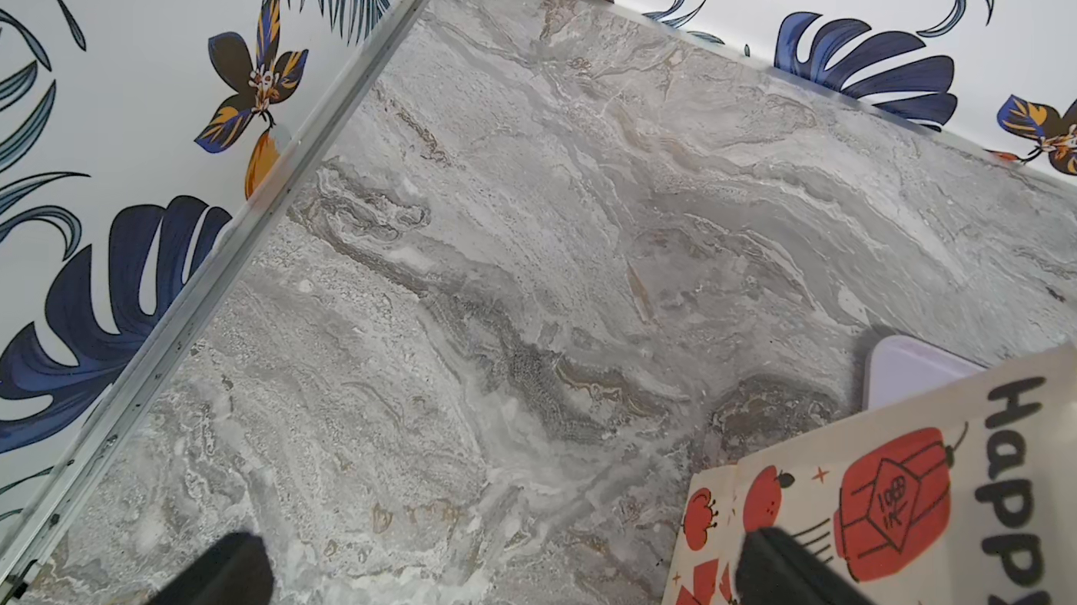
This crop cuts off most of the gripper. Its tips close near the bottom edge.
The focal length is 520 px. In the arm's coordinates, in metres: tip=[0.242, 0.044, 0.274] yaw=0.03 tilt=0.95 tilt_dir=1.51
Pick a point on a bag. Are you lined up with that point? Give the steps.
Bag: pixel (897, 557)
Going straight down, the gripper lands at: (455, 557)
Error right in the picture ≈ 0.139 m
Error up in the picture ≈ 0.001 m
Picture right, in the arm's axes = (cos(yaw), sin(yaw)) = (cos(0.03), sin(0.03)) = (1.000, 0.030)
Picture up, in the arm's axes = (-sin(yaw), cos(yaw)) = (-0.030, 1.000)
Move = error right × picture right + error up × picture up = 0.139 × (1.000, 0.030) + 0.001 × (-0.030, 1.000) = (0.139, 0.005) m
Target = tip + move = (0.242, 0.044) + (0.139, 0.005) = (0.381, 0.049) m
Distance to move = √(0.139² + 0.005²) = 0.139 m
Lined up (within 0.02 m)? 0.139 ≥ 0.02, so no
